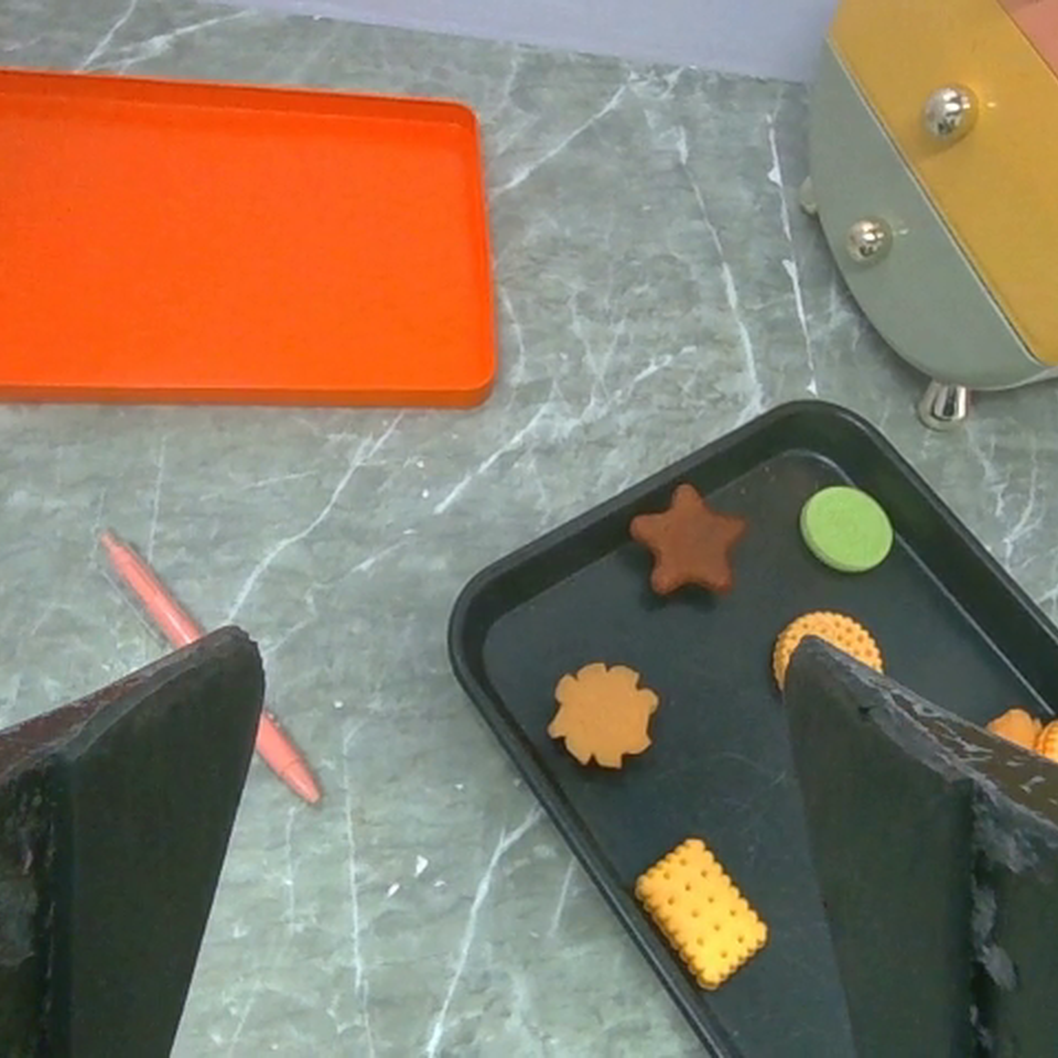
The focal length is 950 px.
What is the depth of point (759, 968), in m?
0.364
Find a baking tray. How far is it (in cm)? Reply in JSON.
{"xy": [89, 236], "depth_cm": 47.1}
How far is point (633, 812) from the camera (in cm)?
38.4
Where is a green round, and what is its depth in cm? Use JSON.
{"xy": [843, 516], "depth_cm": 45.6}
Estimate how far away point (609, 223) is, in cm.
53.4
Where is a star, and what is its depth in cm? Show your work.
Location: (686, 534)
Opposite edges: (638, 540), (741, 536)
Span in pixels = sqrt((741 - 638)^2 + (540 - 536)^2) = 103 px
True span: about 4.7 cm
Depth = focal length * true span / span in pixels = 950 * 4.7 / 103 = 43.3 cm
